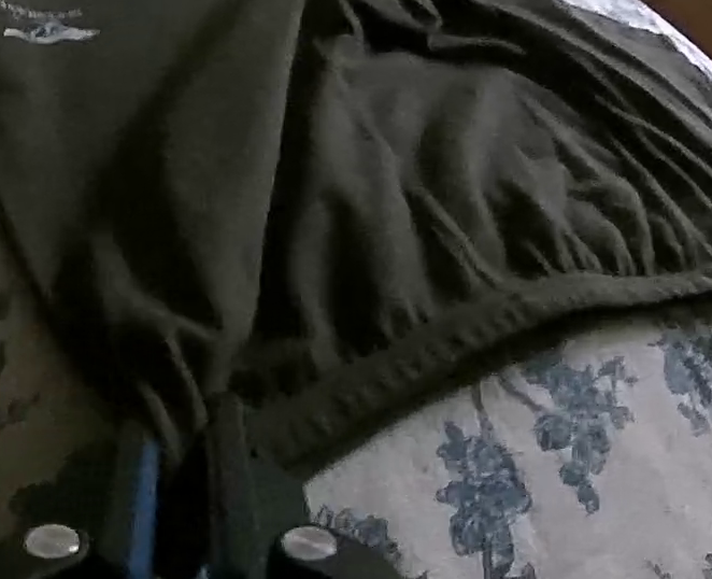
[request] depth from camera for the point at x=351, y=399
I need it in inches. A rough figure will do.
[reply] 6in
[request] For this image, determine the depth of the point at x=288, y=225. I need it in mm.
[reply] 171mm
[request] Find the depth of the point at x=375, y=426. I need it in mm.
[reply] 149mm
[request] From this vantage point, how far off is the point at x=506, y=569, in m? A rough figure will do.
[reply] 0.14m
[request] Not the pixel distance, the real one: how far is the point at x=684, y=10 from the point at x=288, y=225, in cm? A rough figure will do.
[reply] 147cm
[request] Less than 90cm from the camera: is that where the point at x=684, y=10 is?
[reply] no
